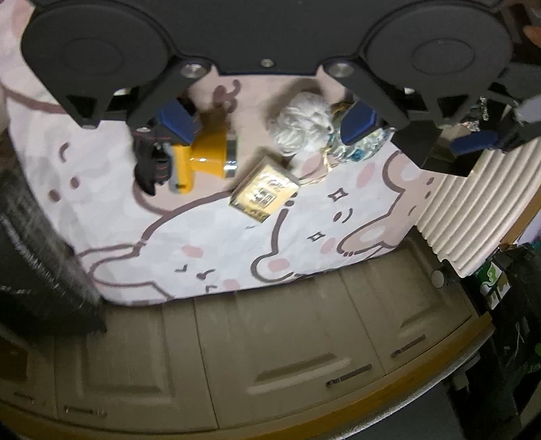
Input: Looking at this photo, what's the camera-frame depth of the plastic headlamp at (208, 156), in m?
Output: 0.22 metres
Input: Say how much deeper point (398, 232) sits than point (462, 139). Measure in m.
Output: 0.35 metres
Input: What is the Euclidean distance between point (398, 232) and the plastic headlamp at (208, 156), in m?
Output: 0.51 metres
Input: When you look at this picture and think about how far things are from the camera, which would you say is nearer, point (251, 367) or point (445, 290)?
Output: Point (251, 367)
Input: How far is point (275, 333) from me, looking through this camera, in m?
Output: 0.47 metres
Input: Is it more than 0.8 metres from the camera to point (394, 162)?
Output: Nope
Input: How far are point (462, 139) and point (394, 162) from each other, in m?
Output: 0.17 metres
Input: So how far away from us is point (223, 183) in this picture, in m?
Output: 0.31 metres
